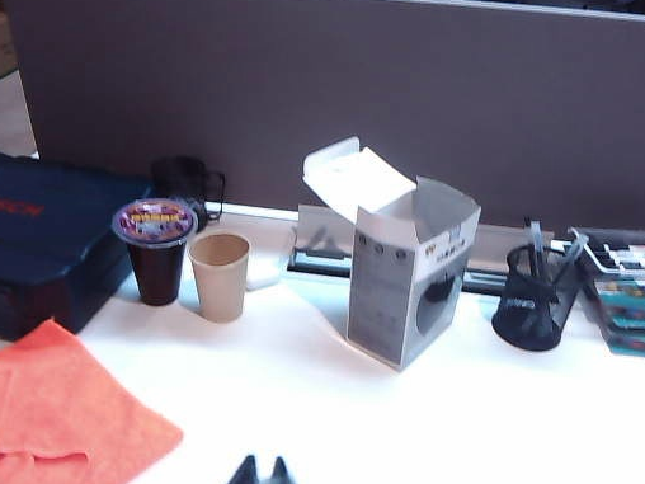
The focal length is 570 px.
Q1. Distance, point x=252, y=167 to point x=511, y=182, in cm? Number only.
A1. 38.0

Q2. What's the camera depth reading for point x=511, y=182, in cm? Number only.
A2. 82.7

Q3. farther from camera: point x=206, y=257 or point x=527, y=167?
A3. point x=527, y=167

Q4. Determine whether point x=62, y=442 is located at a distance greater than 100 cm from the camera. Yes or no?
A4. No.

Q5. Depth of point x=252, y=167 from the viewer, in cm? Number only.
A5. 87.1

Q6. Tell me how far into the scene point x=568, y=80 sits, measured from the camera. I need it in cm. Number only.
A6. 74.3

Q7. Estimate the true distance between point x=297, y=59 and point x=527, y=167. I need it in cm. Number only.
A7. 35.1

